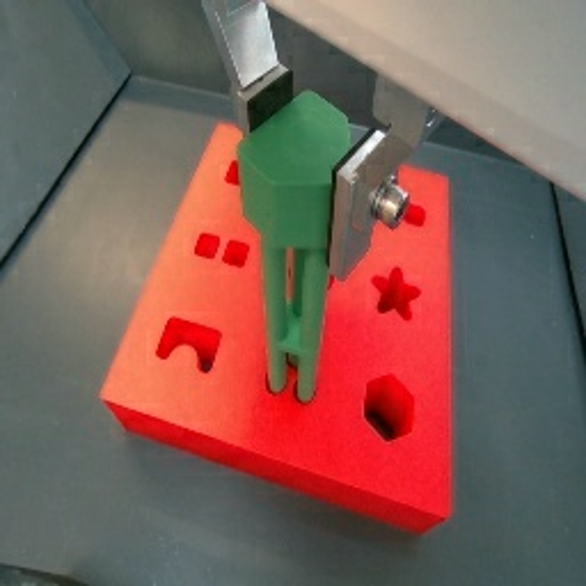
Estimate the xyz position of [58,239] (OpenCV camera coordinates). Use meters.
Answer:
(-0.224, -0.040, 0.348)

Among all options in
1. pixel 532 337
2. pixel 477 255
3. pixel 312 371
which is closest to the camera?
pixel 312 371

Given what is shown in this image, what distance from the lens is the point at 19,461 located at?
0.259 m

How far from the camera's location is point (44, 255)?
33.9cm

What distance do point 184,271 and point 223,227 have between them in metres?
0.044

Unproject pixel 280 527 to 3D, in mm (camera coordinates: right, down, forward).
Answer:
(-4, 122, 247)

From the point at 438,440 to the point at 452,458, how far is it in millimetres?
58

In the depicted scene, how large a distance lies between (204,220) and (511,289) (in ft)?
0.956

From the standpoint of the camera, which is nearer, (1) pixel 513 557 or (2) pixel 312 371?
(2) pixel 312 371

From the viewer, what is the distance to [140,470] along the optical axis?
0.852 feet

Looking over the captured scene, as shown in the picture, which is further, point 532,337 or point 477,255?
point 477,255

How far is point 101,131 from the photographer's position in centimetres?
42.0

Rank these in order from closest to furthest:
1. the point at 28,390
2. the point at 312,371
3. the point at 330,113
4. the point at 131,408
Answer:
1. the point at 330,113
2. the point at 312,371
3. the point at 131,408
4. the point at 28,390

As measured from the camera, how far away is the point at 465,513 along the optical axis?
0.255m

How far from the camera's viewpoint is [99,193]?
376 millimetres

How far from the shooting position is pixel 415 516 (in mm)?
221

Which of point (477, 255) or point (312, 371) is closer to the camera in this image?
point (312, 371)

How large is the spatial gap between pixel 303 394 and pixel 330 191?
12.6 cm

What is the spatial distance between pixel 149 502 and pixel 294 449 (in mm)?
112

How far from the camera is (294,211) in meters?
0.131

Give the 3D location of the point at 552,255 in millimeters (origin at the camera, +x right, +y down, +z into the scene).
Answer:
(272, -29, 361)

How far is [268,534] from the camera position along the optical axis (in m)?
0.245

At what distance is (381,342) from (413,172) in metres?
0.144
